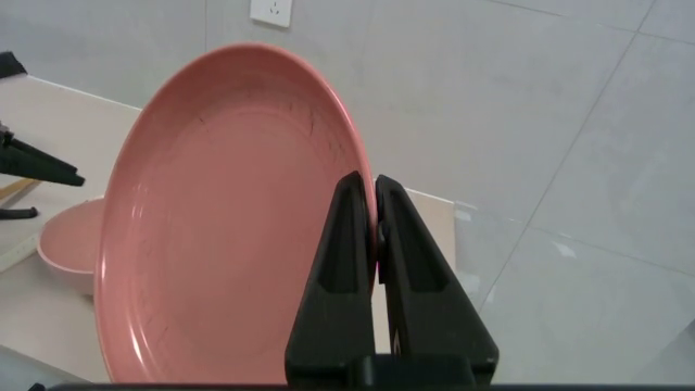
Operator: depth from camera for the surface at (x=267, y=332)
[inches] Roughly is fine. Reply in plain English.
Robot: The surface at (x=267, y=332) has a depth from the camera of 6 inches.
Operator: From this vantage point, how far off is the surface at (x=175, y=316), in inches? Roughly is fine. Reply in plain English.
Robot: The camera sees the surface at (x=175, y=316) at a depth of 7 inches.
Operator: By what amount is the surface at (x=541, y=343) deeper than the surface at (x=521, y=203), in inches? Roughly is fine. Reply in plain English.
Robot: The surface at (x=541, y=343) is farther from the camera than the surface at (x=521, y=203) by 7 inches.
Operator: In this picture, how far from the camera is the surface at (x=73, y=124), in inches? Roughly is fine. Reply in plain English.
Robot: The camera sees the surface at (x=73, y=124) at a depth of 31 inches.
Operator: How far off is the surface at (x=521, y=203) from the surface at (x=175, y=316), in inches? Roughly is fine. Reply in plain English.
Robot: Measured in 3D, the distance from the surface at (x=175, y=316) to the surface at (x=521, y=203) is 29 inches.
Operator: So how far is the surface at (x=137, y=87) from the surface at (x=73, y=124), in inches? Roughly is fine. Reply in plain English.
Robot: The actual distance between the surface at (x=137, y=87) and the surface at (x=73, y=124) is close to 7 inches.
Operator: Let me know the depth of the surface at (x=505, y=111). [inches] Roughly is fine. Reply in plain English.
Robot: From the viewpoint of this photo, the surface at (x=505, y=111) is 25 inches away.
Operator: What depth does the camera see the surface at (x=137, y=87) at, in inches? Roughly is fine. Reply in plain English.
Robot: The picture puts the surface at (x=137, y=87) at a depth of 35 inches.
